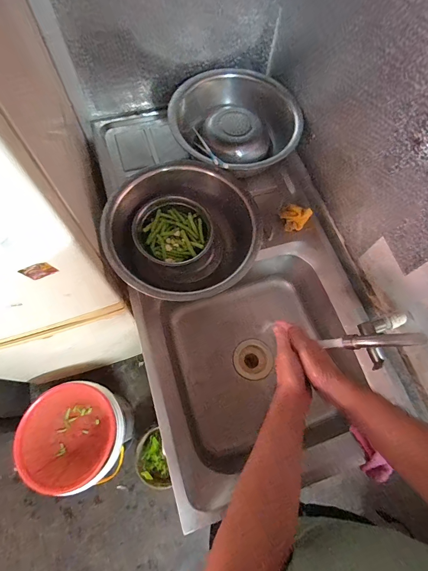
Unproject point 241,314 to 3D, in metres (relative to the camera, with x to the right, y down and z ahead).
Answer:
(0.082, 0.087, 0.900)

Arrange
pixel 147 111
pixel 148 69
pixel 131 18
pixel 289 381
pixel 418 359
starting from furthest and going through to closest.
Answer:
pixel 147 111 → pixel 148 69 → pixel 131 18 → pixel 418 359 → pixel 289 381

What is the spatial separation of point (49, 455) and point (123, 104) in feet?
3.736

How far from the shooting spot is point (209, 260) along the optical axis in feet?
2.431

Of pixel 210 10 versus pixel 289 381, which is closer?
pixel 289 381

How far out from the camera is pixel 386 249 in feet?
2.030

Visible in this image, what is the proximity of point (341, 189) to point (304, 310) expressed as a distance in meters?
0.331

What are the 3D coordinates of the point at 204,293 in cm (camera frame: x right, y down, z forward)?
(-2.0, 1.8, 62.7)

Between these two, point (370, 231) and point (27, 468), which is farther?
point (27, 468)

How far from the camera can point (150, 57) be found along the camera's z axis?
78.1 cm

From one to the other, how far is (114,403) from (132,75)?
994mm

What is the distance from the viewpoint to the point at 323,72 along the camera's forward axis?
665mm

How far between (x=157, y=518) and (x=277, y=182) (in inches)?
53.03

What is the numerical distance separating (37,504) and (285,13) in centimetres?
182.3

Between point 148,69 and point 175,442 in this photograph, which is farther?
point 148,69

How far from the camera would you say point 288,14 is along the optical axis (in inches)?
30.26

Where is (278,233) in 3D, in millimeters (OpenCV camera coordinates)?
(171, -138, 791)

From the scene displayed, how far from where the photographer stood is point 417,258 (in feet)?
1.808

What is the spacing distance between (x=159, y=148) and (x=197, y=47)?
10.83 inches

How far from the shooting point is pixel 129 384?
1.385 m

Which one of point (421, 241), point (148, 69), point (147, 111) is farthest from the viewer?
point (147, 111)

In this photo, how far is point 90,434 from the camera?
3.508ft

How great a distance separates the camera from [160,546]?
118.1 cm
